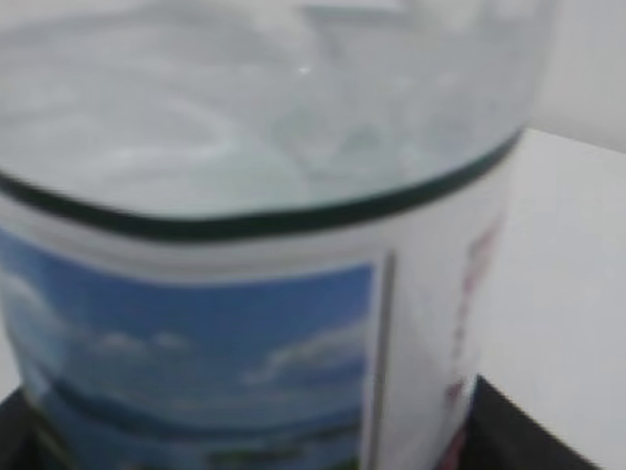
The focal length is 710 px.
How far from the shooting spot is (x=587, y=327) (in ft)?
1.089

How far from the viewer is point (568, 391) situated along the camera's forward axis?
300 millimetres

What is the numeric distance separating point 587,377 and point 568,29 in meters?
0.225

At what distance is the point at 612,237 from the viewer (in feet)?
1.272

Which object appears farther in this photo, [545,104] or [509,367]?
[545,104]

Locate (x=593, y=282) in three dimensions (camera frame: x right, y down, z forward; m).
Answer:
(0.134, 0.023, 0.358)

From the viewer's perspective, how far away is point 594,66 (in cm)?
44.1

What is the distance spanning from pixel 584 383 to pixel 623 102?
0.210 m

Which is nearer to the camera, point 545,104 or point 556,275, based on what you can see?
point 556,275

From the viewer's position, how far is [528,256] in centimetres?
37.2

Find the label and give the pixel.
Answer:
[210,403]

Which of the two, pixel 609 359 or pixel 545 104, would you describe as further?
pixel 545 104

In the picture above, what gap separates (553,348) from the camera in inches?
12.60

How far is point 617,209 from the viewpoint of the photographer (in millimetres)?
408

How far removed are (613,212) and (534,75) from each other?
9.6cm

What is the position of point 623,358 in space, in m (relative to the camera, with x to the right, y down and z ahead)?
(0.131, 0.052, 0.317)

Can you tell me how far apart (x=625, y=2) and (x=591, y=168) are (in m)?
0.094

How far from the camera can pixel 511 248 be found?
0.377m
